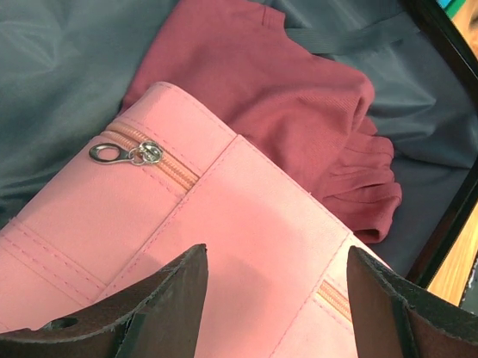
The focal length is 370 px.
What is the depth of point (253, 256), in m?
0.190
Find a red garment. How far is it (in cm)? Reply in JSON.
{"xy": [289, 98], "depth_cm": 30.4}
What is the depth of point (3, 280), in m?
0.154
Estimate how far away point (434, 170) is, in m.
0.365
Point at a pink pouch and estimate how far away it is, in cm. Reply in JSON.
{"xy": [167, 187], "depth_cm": 18.2}
